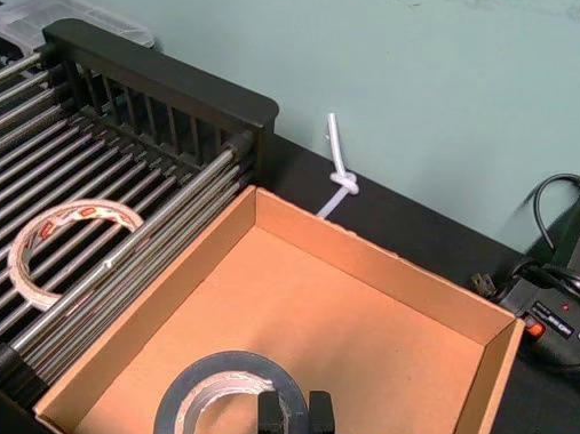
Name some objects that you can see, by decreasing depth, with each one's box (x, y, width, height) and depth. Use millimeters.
- white plastic strip: [317, 113, 42, 105], 368 mm
- white tape roll: [7, 199, 136, 112], 319 mm

